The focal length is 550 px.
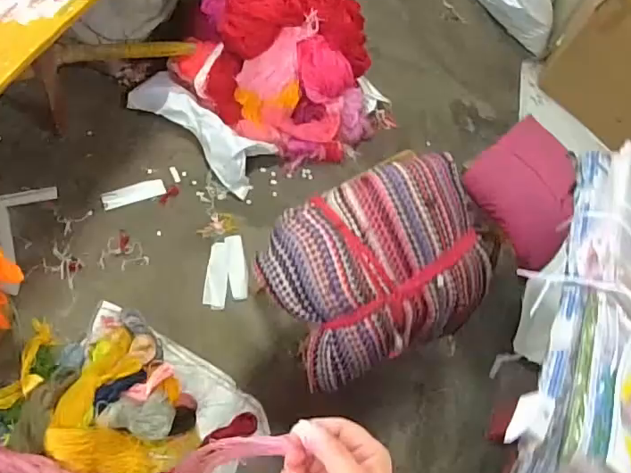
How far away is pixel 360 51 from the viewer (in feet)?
4.76

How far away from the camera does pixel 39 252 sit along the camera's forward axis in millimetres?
1217

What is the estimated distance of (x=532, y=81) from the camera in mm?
2056

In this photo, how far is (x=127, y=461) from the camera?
41.26 inches

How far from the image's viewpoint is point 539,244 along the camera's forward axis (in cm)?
108.8

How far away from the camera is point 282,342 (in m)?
1.33

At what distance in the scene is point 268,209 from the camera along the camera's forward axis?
1.45 metres

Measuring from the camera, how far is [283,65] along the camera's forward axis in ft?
4.39

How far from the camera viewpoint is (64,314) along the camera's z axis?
1.19 meters

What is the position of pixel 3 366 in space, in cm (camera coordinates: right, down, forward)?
(-74.4, 30.9, 114.3)
